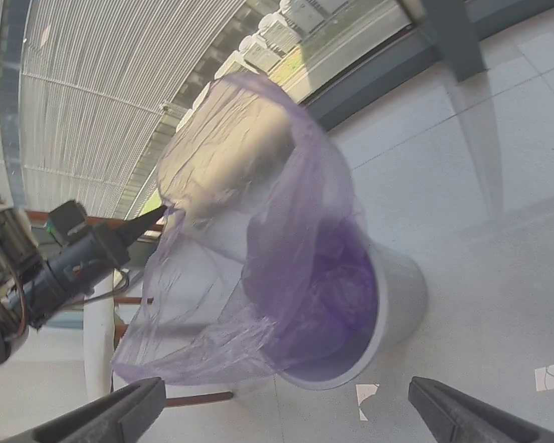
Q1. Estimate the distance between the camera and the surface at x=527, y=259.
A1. The distance from the camera to the surface at x=527, y=259 comes out to 29.0 cm.

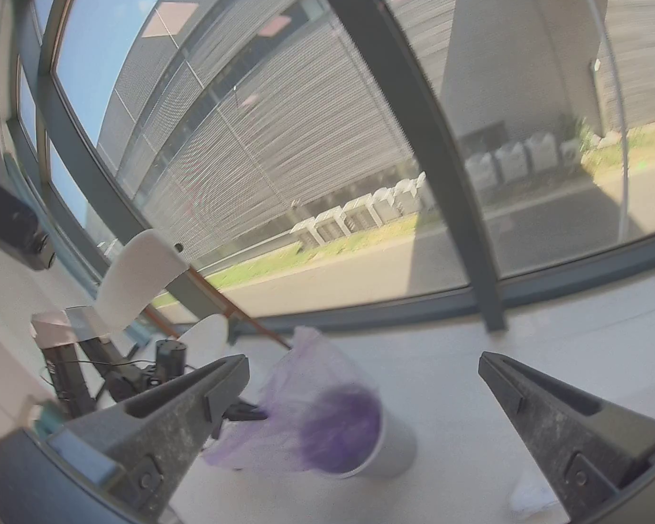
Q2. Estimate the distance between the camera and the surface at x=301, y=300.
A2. The distance from the camera to the surface at x=301, y=300 comes out to 119.7 cm.

